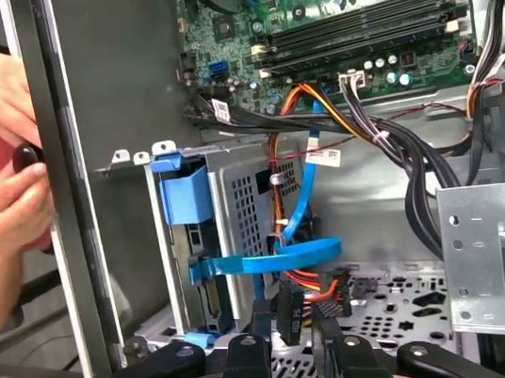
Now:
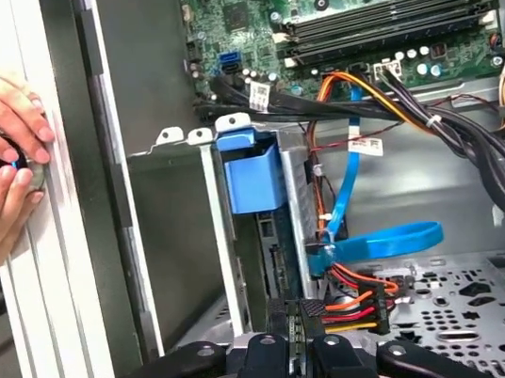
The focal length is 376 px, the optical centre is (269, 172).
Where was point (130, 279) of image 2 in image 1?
[93, 271]
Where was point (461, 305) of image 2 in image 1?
[405, 314]
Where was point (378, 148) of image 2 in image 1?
[336, 158]
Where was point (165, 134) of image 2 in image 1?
[117, 155]
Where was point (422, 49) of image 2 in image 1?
[390, 58]
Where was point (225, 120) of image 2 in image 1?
[158, 146]
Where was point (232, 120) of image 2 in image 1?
[163, 146]
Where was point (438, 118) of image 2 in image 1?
[385, 133]
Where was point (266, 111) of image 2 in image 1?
[230, 124]
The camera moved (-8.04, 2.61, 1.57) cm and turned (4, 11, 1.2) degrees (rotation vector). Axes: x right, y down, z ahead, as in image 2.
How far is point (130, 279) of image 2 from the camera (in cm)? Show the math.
Match in image 1: (93, 271)
Lens distortion: small
With the camera's turn undone = (93, 271) rotated by (-4, -11, -1.2) degrees = (-8, 319)
Disparity in x = -8 - 130 = -138 px
Pixels from centre = -8 - 269 = -277 px
Depth = (focal length * move right - pixels from centre * move ahead) / disparity = (376 * (-8.04) - (-277) * 1.57) / (-138) = (-3023.04 - (-434.89)) / (-138) = -2588.15 / (-138) = 18.8 cm
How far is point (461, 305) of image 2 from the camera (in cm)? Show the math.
Match in image 1: (405, 314)
Lens distortion: small
With the camera's turn undone = (405, 314) rotated by (-4, -11, -1.2) degrees = (333, 335)
Disparity in x = 333 - 461 = -128 px
Pixels from centre = 333 - 269 = 64 px
Depth = (focal length * move right - pixels from centre * move ahead) / disparity = (376 * (-8.04) - 64 * 1.57) / (-128) = (-3023.04 - 100.48) / (-128) = -3123.52 / (-128) = 24.4 cm
